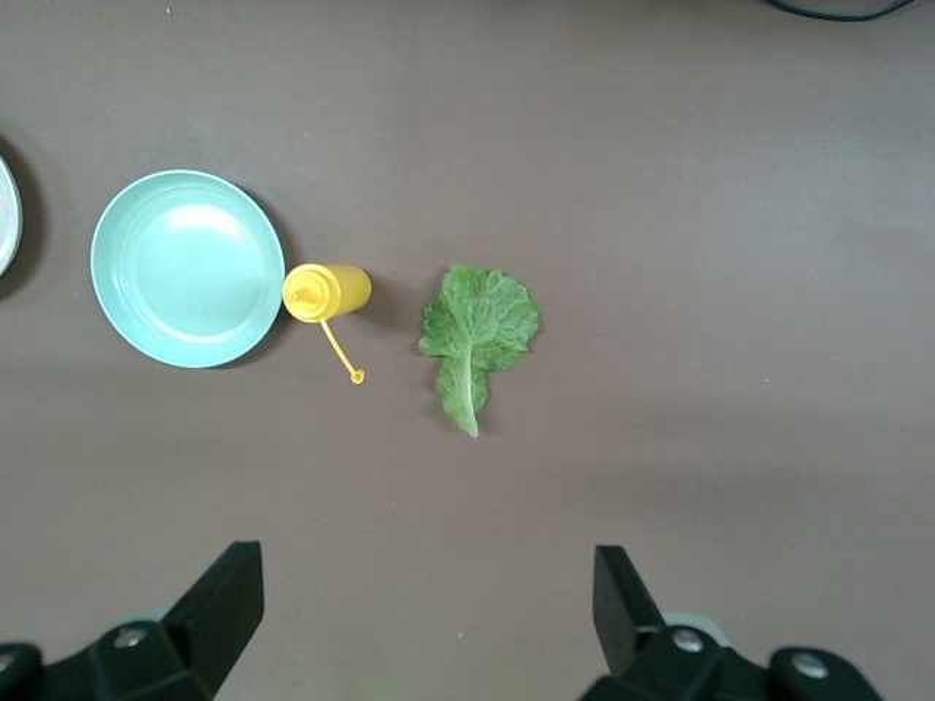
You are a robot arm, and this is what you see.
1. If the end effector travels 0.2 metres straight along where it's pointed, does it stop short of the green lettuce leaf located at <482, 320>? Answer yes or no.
Yes
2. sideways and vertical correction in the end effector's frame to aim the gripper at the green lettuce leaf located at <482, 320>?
The gripper should go 2.7 centimetres right and 4.4 centimetres up.
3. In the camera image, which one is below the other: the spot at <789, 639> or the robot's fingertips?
In the camera image, the spot at <789, 639> is below the robot's fingertips.
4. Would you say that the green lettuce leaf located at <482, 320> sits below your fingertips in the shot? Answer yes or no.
No.
